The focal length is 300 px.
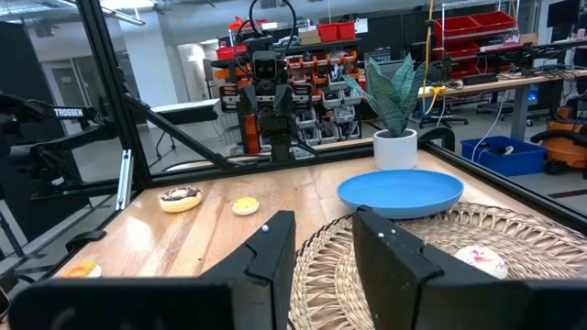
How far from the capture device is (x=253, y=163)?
2.551 ft

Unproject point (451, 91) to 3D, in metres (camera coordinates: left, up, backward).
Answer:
(-1.207, 0.585, -2.279)

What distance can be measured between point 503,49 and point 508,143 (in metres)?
1.385

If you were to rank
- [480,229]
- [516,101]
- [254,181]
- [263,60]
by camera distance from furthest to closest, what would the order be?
[516,101], [254,181], [263,60], [480,229]

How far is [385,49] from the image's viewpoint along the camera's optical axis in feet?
14.079

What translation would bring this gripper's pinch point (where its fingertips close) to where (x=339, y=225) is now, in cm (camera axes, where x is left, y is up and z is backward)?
(-5.8, -7.2, -34.7)

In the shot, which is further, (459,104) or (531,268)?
(459,104)

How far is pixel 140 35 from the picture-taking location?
4670mm

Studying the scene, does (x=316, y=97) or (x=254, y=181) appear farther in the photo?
(x=316, y=97)

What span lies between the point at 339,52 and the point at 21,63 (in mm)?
2531

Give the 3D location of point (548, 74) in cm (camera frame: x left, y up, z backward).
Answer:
(-208.9, 76.1, -242.6)

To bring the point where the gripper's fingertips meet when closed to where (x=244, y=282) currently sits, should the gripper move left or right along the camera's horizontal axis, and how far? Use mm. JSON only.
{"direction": "left", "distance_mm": 17}

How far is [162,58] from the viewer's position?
477.1 centimetres

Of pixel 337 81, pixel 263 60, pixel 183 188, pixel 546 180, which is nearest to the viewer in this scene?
pixel 263 60

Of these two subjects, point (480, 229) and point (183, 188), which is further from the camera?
point (183, 188)

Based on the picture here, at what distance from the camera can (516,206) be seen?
44.7 cm

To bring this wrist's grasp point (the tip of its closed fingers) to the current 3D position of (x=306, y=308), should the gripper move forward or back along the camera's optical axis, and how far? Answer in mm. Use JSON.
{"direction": "forward", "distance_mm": 199}

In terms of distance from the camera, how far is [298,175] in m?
0.707

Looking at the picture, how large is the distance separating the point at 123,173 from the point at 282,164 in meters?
0.377

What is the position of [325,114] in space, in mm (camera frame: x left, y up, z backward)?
(-243, 429, -2413)

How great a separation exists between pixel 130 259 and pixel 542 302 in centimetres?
51.5

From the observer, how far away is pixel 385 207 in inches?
16.15

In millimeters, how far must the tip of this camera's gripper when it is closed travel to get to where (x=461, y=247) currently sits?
337

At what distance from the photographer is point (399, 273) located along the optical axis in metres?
0.069

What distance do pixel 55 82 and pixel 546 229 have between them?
5.410 metres

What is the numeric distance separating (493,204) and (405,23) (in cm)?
447.4

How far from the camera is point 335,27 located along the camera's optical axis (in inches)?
84.27
